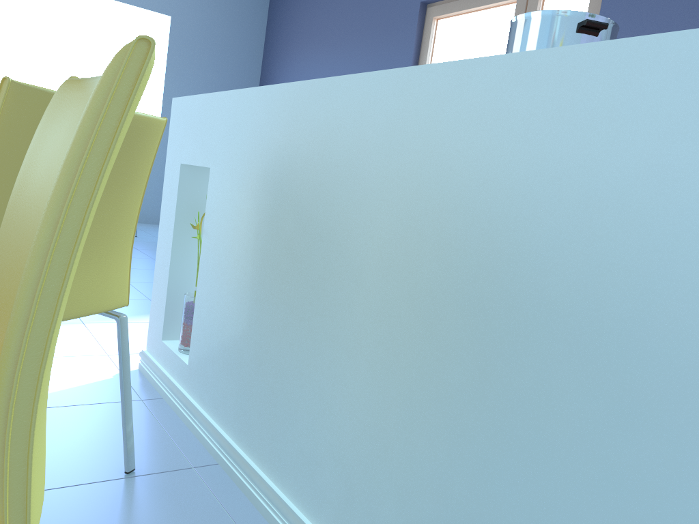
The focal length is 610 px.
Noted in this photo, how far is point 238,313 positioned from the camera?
1280 millimetres

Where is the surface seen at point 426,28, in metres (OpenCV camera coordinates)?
(0.54, -1.64, 4.24)

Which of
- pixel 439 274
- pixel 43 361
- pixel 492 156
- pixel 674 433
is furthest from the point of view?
pixel 439 274

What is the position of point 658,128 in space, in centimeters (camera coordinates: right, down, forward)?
(28, -12, 56)

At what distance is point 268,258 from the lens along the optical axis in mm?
1179

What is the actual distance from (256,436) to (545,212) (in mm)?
770

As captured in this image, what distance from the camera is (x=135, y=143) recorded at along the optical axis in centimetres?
104

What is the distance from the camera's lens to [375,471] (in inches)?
34.4

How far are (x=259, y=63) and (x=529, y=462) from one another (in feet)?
20.2

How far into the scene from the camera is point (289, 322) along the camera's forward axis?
1101mm

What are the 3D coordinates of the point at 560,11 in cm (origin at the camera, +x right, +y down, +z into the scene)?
(29, -35, 84)

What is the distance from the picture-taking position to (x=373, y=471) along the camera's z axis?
878mm

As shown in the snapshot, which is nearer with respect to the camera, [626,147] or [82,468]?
[626,147]

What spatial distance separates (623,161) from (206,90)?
5910mm

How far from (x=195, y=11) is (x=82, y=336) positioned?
4.65 meters

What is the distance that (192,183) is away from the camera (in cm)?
166

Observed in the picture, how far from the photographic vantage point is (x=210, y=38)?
19.5ft

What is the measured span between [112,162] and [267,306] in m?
0.77

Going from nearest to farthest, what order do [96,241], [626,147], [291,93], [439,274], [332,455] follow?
[626,147] → [439,274] → [332,455] → [96,241] → [291,93]

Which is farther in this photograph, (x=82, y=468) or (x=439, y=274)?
(x=82, y=468)

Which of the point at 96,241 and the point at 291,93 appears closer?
the point at 96,241

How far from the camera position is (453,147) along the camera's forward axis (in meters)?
0.77

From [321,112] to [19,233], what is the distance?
0.57 metres
